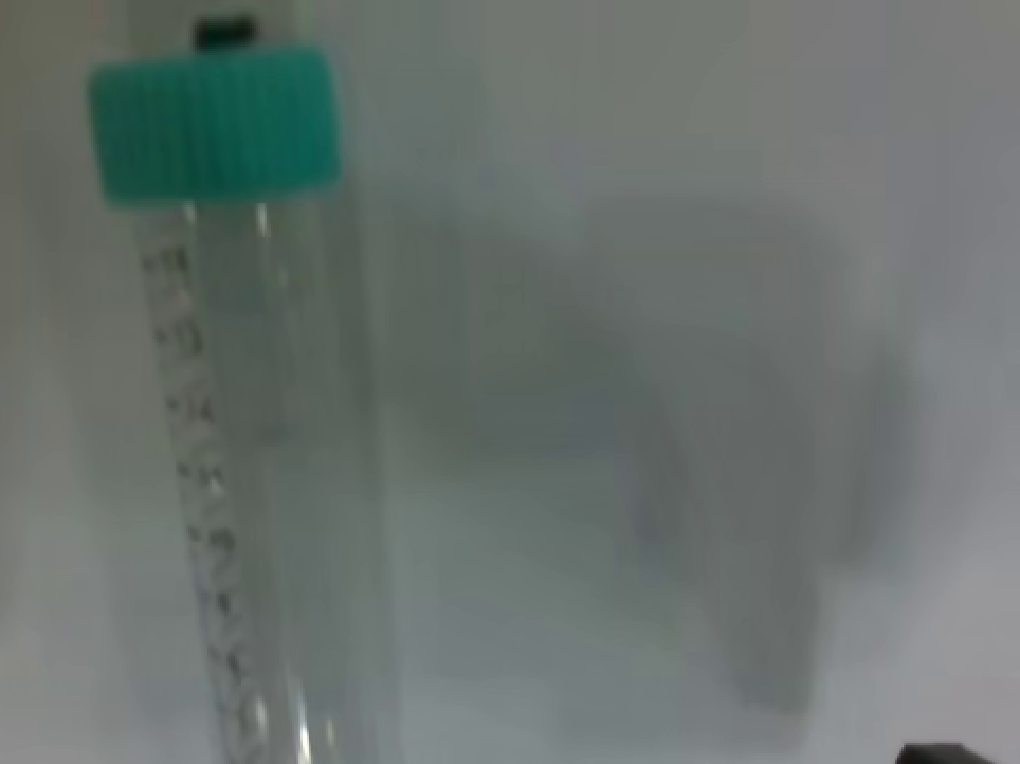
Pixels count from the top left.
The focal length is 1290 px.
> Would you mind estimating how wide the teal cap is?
0.5 inches
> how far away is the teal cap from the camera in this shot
4.6 inches
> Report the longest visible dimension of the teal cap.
0.9 inches
